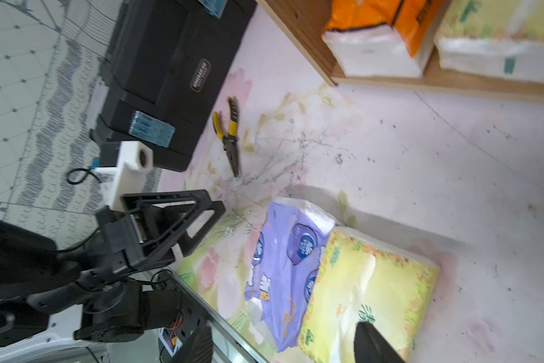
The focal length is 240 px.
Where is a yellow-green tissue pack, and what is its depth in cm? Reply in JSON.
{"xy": [375, 281], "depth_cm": 20.3}
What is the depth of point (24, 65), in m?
0.482
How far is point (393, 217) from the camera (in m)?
0.253
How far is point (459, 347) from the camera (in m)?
0.200
